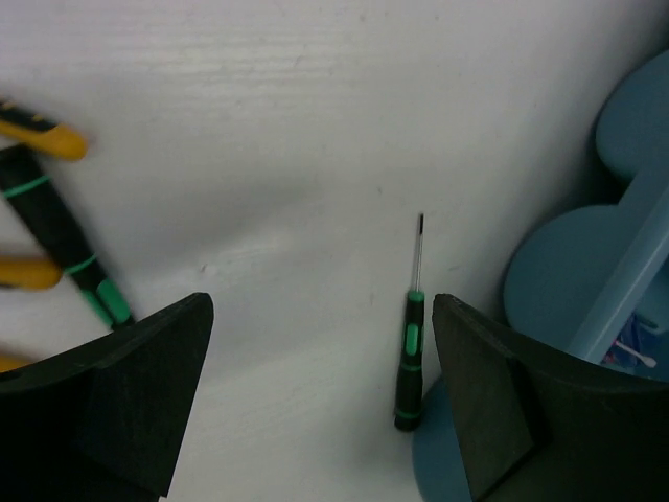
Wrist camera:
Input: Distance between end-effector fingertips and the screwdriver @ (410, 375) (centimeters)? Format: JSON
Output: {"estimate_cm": 13.8}
